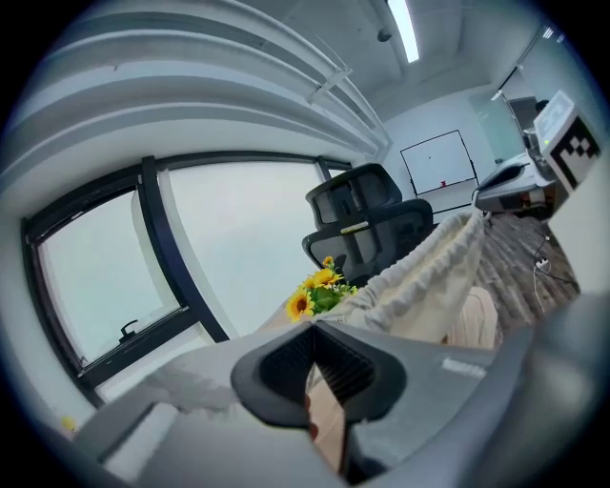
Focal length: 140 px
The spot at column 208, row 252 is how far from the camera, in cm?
75 centimetres from the camera.
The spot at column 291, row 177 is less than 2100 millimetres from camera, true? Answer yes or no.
yes
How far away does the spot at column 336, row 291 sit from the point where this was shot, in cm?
It's about 40 centimetres away.
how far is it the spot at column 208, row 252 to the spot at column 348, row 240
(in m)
0.78 metres or so.
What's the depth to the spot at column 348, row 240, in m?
Maybe 0.52 metres.
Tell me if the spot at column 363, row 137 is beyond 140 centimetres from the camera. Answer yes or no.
yes
